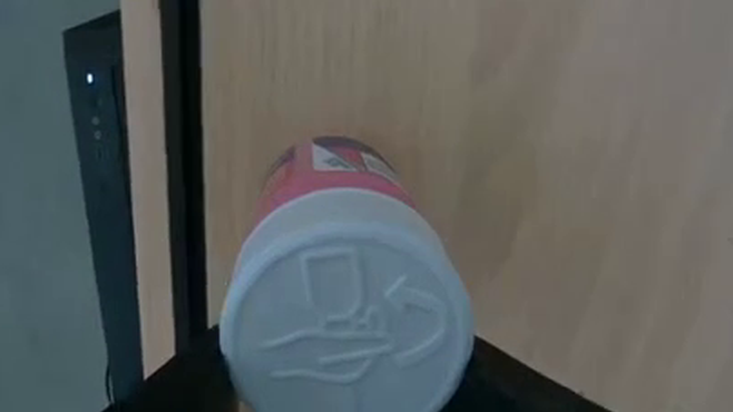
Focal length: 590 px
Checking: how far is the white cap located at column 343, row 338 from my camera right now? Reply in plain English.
From where the picture was taken, the white cap located at column 343, row 338 is about 0.085 metres away.
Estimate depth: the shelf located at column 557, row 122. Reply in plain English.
The distance from the camera to the shelf located at column 557, row 122 comes out to 0.154 metres.
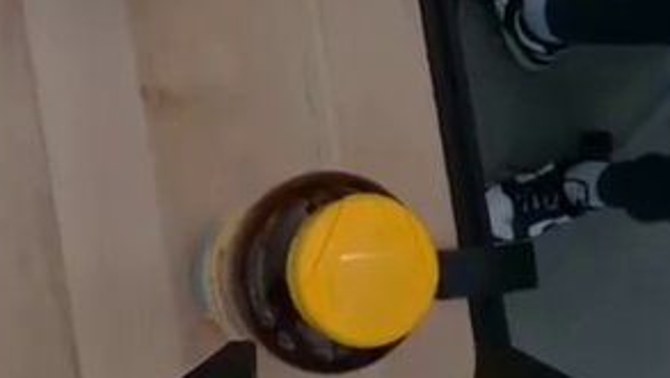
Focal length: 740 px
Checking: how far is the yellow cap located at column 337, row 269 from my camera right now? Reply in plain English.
From where the picture was taken, the yellow cap located at column 337, row 269 is about 0.228 metres away.
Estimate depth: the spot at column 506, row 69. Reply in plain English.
The distance from the camera to the spot at column 506, row 69 comes out to 1.346 metres.
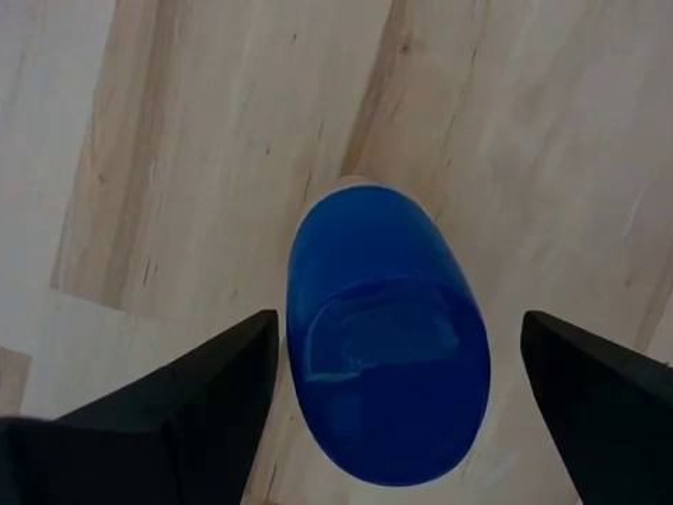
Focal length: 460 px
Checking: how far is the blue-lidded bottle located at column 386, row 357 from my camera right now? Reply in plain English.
From where the picture was taken, the blue-lidded bottle located at column 386, row 357 is about 0.082 metres away.
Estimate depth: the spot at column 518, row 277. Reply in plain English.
The distance from the camera to the spot at column 518, row 277 comes out to 0.172 metres.
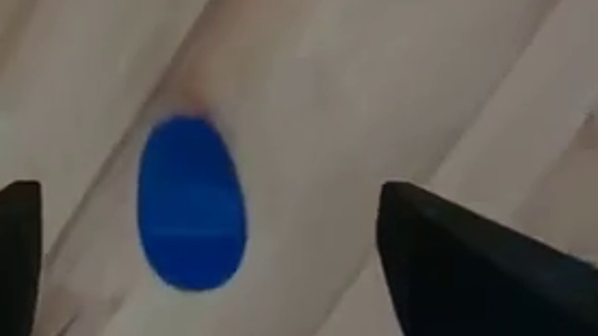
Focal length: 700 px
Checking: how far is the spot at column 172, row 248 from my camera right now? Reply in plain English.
From where the picture was taken, the spot at column 172, row 248 is about 0.253 metres away.
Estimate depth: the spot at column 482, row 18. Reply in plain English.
The distance from the camera to the spot at column 482, row 18 comes out to 0.345 metres.
